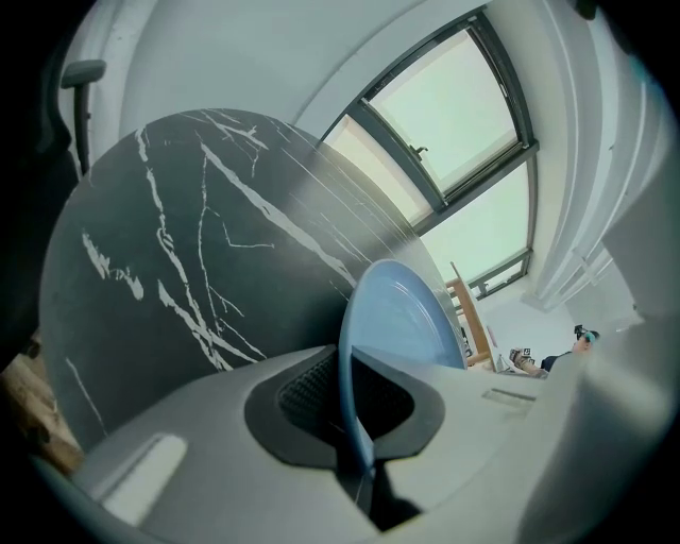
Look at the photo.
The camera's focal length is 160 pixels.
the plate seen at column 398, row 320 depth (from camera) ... 174 millimeters
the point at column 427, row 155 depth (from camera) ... 762 millimeters
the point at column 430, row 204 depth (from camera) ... 967 millimeters
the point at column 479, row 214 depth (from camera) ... 1013 millimeters
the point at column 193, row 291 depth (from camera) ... 71 millimeters
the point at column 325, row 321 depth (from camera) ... 123 millimeters
